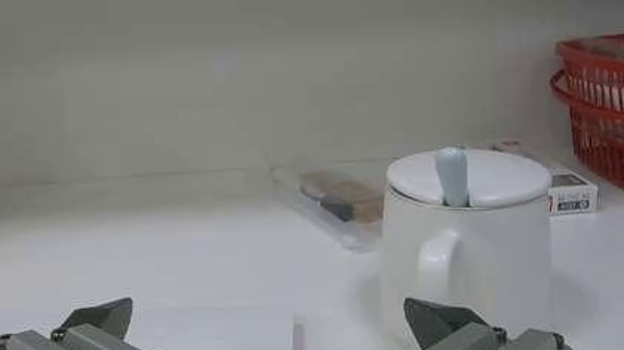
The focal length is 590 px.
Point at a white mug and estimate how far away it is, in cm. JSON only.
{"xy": [476, 257], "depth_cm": 28.4}
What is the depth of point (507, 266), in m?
0.287
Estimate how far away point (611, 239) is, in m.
0.424
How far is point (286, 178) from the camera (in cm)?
59.0
